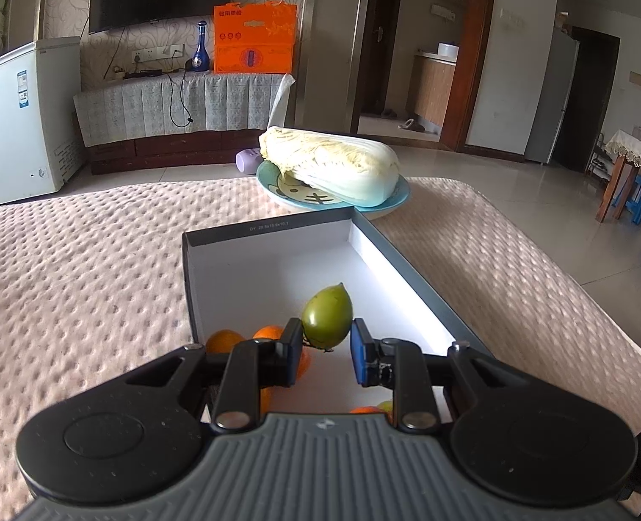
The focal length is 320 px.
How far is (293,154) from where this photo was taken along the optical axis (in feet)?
1.292

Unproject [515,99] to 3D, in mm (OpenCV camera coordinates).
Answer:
(1705, -1406, 2123)

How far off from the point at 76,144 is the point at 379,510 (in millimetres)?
2135

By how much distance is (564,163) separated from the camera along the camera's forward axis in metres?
2.821

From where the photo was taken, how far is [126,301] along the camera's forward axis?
245mm

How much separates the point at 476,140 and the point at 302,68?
1589 mm

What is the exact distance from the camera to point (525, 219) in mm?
1662

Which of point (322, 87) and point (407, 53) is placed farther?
point (407, 53)

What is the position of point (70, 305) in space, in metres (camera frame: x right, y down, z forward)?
(-0.236, 0.044, 0.228)

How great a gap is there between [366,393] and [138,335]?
18.1cm

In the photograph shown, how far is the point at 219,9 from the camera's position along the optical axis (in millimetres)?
1096

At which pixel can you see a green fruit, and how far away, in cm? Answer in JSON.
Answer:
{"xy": [327, 316], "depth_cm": 14.5}

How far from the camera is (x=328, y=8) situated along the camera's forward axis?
1.499 m

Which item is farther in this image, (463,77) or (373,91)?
(373,91)

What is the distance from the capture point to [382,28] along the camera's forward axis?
261.6cm

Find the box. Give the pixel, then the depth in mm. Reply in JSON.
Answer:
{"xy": [393, 256], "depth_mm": 273}

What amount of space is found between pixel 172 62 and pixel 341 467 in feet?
7.039

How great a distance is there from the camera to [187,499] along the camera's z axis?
38 millimetres

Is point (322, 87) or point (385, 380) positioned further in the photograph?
point (322, 87)
